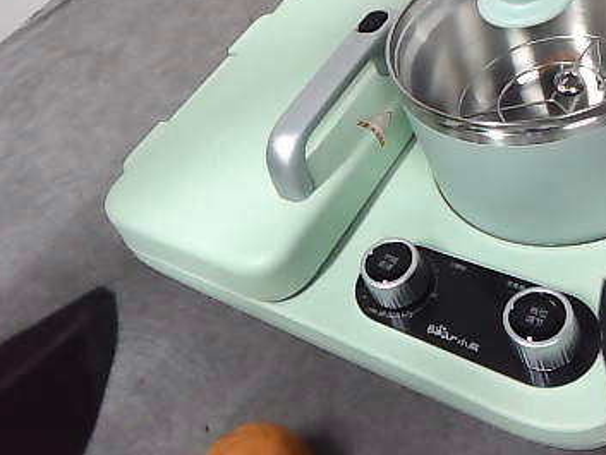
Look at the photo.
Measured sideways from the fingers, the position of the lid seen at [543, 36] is four inches right.
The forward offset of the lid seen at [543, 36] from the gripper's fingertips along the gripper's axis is eleven inches.
